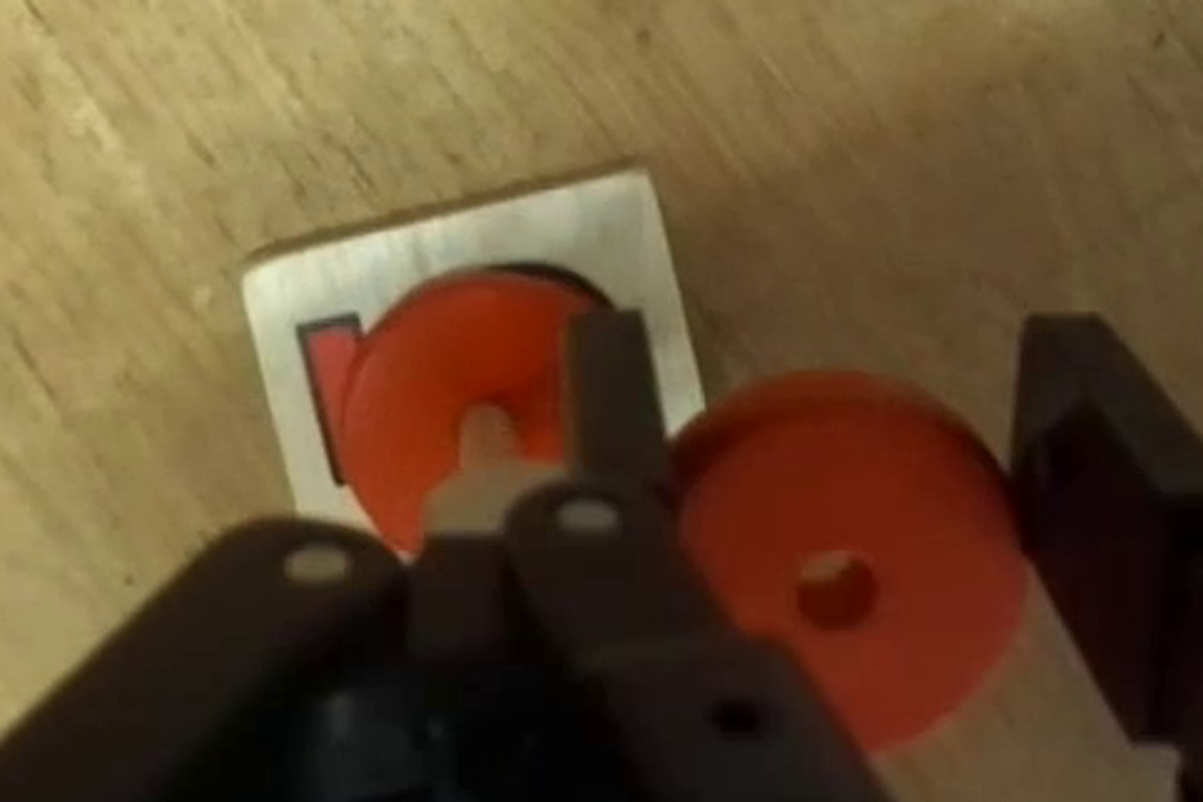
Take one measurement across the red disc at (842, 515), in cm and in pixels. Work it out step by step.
Actual span ≈ 3.3 cm
Edges: (728, 401), (992, 665)
Apparent span = √((992 − 728)² + (665 − 401)²) = 373 px
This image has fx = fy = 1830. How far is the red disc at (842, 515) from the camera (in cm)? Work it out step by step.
Depth = focal length × actual span ÷ apparent span = 1830 × 3.3 ÷ 373 = 16.2 cm
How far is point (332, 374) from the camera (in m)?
0.234
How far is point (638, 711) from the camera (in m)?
0.097
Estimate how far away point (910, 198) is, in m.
0.240
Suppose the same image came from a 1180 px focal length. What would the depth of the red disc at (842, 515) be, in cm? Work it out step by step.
Depth = focal length × actual span ÷ apparent span = 1180 × 3.3 ÷ 373 = 10.4 cm
